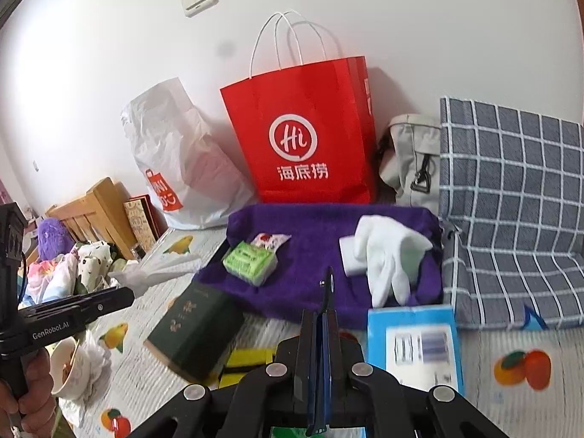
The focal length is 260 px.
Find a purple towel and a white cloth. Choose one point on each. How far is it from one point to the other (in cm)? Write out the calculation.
Purple towel: pixel (317, 227), depth ~ 45.8 cm
White cloth: pixel (392, 250), depth ~ 29.5 cm
Offset across the image ~ 9.7 cm
Depth offset = 45.8 - 29.5 = 16.3 cm
Distance = sqrt(offset across the image**2 + depth offset**2) = sqrt(9.7**2 + 16.3**2) = 19.0 cm
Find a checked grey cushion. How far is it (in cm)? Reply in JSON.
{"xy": [512, 196], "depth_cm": 28.6}
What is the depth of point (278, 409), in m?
0.07
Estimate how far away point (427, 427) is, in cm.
6.0
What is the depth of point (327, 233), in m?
0.44
